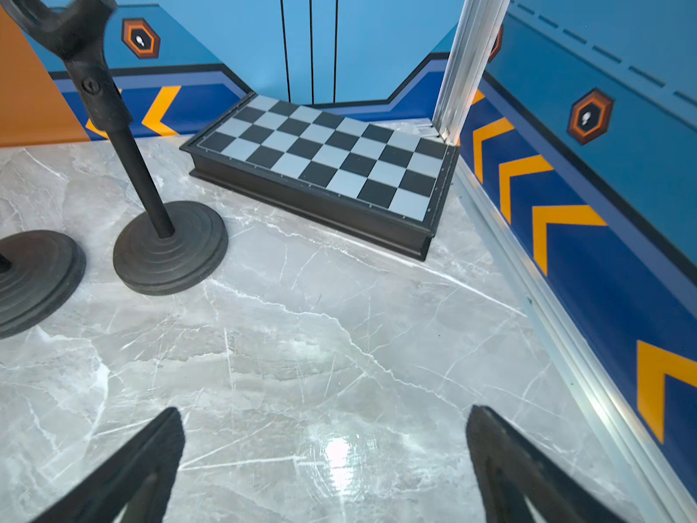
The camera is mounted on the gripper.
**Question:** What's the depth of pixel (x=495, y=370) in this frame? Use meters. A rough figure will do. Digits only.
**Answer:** 0.26

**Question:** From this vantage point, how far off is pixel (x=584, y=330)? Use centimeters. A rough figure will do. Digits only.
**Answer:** 33

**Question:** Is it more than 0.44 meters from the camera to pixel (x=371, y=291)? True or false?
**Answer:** False

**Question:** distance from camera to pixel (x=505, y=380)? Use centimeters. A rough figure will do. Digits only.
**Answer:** 25

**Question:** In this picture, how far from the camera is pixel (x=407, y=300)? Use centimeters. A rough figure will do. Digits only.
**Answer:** 29

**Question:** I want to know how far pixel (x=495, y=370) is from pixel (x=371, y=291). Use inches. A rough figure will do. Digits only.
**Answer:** 5

